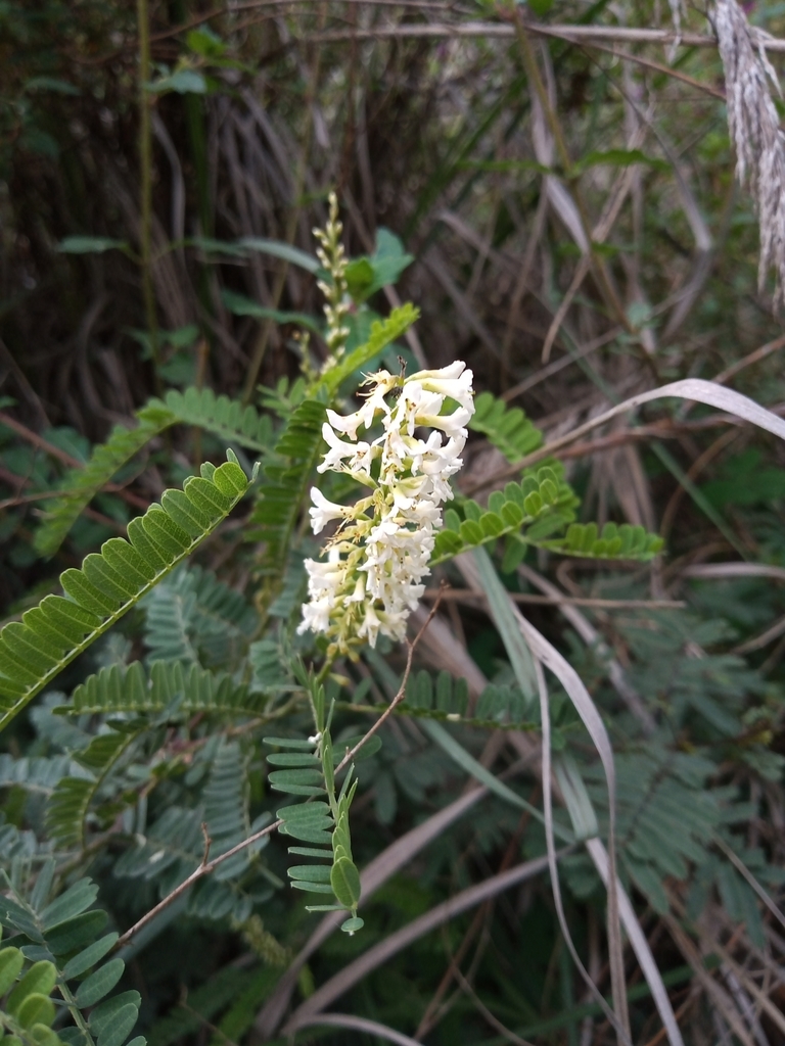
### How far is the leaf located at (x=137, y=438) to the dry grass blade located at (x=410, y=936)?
196 mm

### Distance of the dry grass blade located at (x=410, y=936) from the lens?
323 mm

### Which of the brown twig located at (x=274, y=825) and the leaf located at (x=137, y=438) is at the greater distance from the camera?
the leaf

